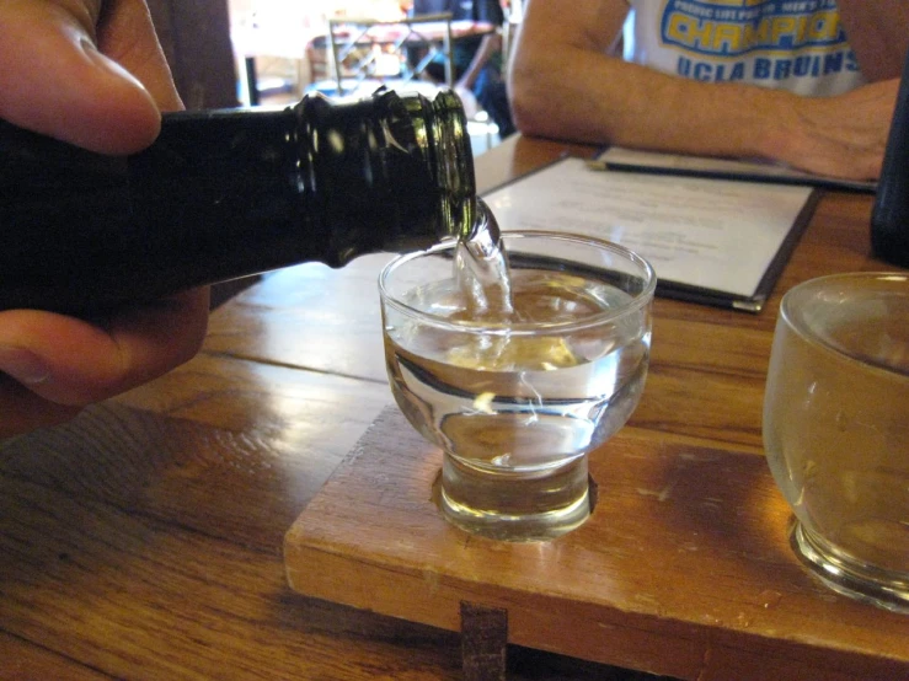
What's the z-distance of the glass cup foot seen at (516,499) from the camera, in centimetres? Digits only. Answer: 25.0
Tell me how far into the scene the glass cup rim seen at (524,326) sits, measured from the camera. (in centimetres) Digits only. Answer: 22.2
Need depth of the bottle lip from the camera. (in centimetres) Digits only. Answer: 24.1
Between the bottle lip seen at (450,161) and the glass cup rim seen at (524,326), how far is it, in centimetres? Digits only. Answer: 4.1
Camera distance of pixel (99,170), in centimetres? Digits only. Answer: 24.1
